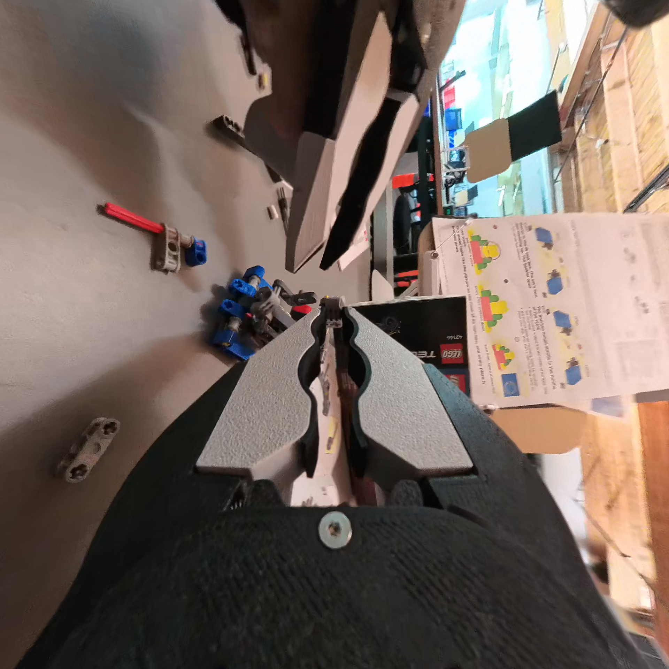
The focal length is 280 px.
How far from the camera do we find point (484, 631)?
0.129 feet

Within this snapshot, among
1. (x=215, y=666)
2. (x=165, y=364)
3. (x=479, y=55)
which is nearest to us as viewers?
(x=215, y=666)

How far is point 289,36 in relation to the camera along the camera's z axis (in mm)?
103

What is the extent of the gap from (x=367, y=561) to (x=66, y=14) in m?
0.208

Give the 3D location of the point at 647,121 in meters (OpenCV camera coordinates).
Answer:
(4.616, -3.140, 4.143)

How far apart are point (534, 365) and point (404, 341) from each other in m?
0.241

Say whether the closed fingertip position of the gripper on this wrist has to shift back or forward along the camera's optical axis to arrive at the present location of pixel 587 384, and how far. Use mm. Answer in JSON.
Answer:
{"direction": "forward", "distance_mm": 246}

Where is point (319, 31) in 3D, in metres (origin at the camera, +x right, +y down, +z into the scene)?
(-0.005, -0.108, 0.100)

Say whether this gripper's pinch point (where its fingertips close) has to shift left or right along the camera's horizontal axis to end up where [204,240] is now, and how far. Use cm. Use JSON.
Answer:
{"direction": "left", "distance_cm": 7.7}

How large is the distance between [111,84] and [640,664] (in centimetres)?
22.9

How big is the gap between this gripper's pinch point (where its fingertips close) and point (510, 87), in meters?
7.123

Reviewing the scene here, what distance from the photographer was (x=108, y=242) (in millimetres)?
120

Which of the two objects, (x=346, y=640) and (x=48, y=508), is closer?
(x=346, y=640)

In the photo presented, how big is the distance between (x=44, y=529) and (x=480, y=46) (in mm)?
7236

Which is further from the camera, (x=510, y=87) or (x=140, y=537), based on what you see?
(x=510, y=87)

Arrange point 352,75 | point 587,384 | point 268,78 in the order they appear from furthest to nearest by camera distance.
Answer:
1. point 587,384
2. point 268,78
3. point 352,75

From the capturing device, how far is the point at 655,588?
146.06 inches

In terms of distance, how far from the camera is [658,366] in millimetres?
424

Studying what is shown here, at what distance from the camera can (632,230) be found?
0.454 metres

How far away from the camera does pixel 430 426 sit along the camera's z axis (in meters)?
0.073

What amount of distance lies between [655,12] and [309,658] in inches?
7.67

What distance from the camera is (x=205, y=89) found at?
0.564 feet

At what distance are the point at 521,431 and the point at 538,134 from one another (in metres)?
1.911

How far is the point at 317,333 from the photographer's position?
116mm

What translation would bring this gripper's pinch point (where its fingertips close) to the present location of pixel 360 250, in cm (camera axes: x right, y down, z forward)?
(3.8, -11.1, 26.5)

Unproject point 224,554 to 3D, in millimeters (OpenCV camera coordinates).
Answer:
(-18, 37, 47)
